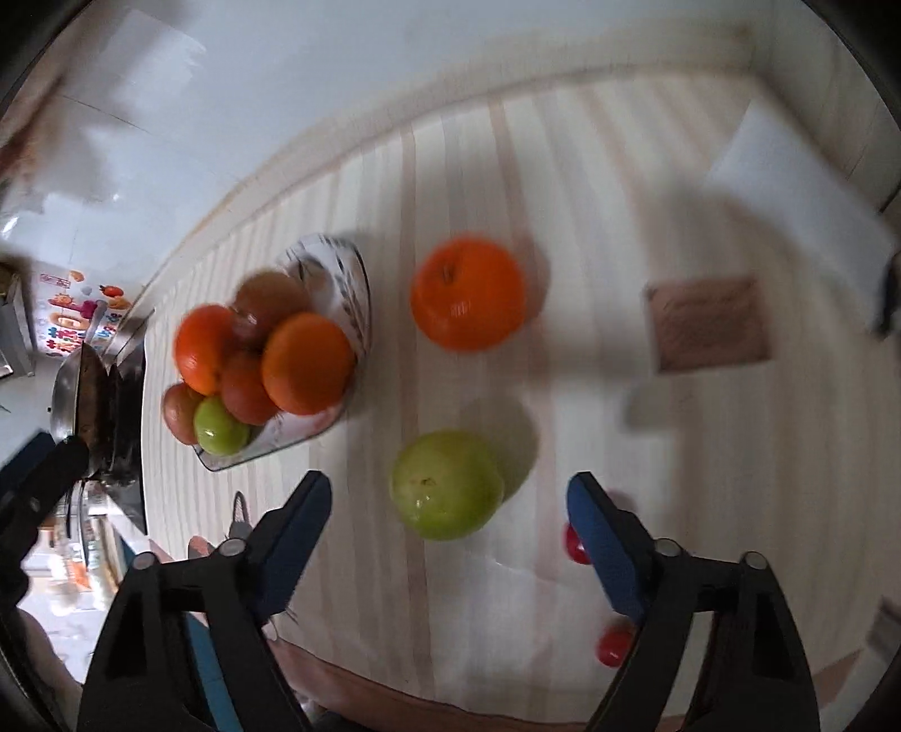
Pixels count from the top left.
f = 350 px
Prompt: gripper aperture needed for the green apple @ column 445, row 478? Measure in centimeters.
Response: It measures about 5.0 cm.

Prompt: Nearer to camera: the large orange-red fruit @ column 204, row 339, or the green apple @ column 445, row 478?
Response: It looks like the green apple is nearer.

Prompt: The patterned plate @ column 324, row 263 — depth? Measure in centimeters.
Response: The depth is 24.8 cm.

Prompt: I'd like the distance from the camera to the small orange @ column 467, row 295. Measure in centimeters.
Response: 15.6 cm.

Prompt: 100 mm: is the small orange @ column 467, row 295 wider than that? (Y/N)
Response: N

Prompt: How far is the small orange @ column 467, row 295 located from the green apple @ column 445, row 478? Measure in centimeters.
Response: I get 8.1 cm.

